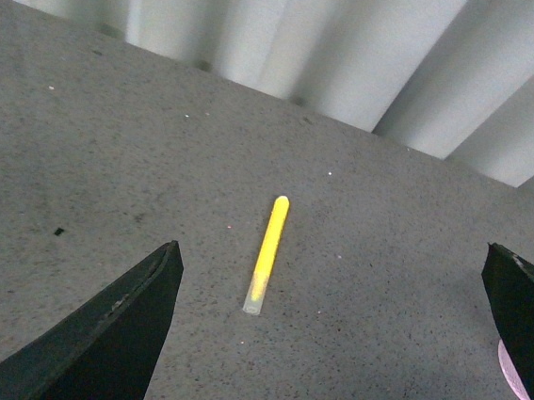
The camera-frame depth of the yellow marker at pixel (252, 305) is 331 millimetres.
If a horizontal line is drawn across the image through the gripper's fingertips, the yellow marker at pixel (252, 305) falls below it.
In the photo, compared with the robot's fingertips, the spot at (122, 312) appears lower.
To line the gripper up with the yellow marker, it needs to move 46 millimetres left.
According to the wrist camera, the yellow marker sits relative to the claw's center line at 192 millimetres down.
